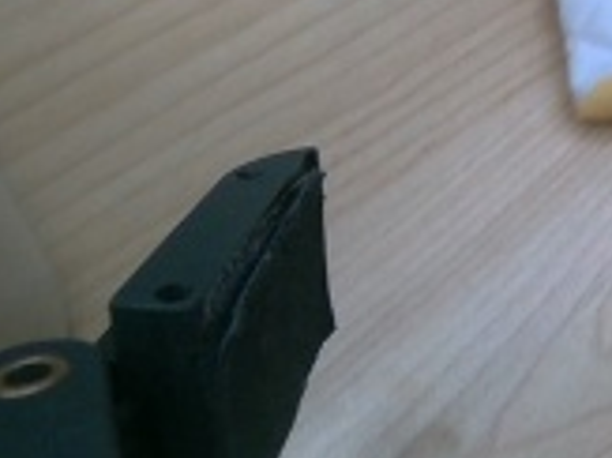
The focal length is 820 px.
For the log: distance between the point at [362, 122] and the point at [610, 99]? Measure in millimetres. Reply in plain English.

Straight-line distance, the point at [362, 122] to the point at [610, 99]: 55 mm.

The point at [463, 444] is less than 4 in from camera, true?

no

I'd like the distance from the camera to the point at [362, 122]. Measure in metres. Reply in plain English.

From the lens, the point at [362, 122] is about 0.183 m away.

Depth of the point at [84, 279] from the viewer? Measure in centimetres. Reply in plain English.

In this image, the depth of the point at [84, 279] is roughly 17.7 cm.

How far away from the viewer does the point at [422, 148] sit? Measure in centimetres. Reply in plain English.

In this image, the depth of the point at [422, 148] is roughly 17.8 cm.

